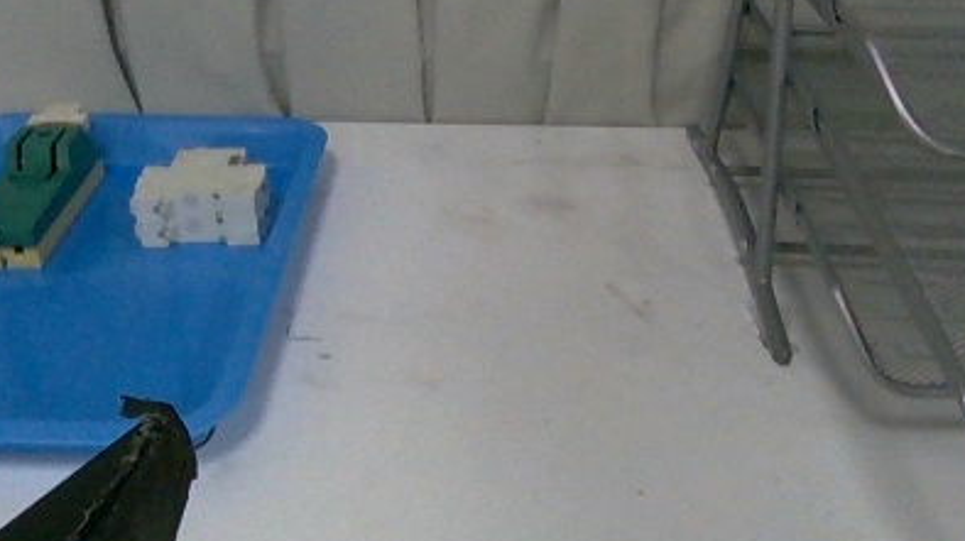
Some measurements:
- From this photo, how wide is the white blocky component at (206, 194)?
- approx. 0.084 meters
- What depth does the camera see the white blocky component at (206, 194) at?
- approx. 0.604 meters
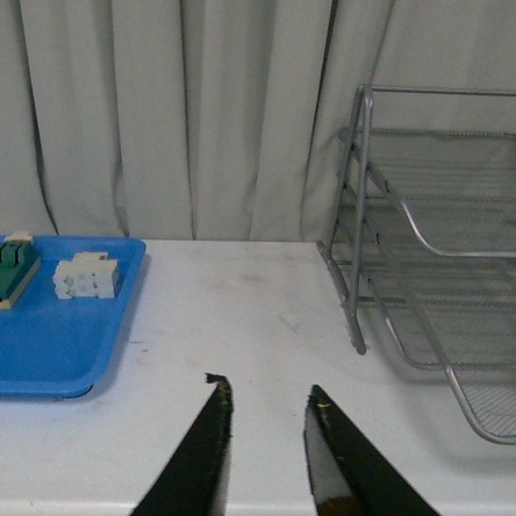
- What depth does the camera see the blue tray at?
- approx. 0.530 meters
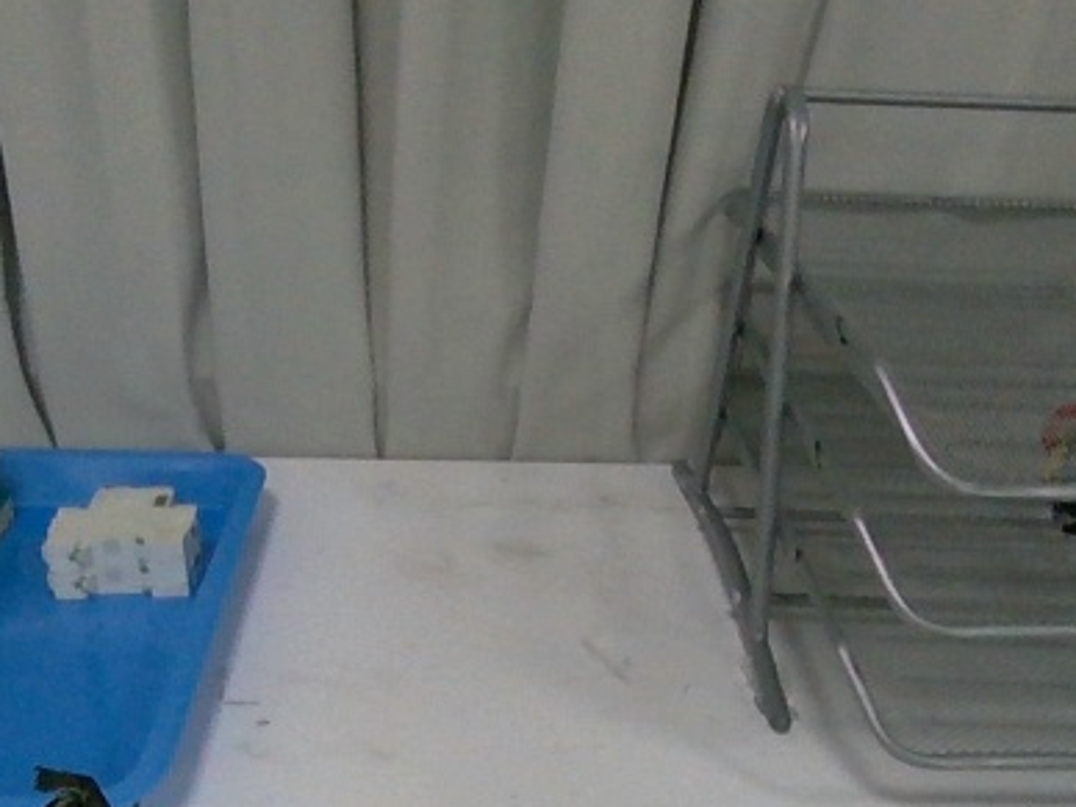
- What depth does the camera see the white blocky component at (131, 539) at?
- approx. 0.603 meters
